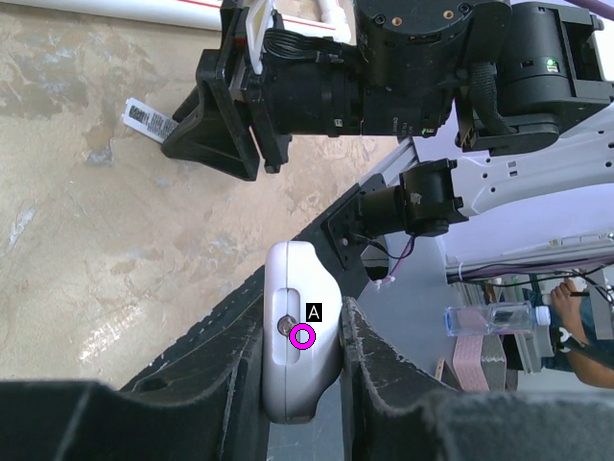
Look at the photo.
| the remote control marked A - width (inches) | 0.8 |
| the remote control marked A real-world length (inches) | 1.9 |
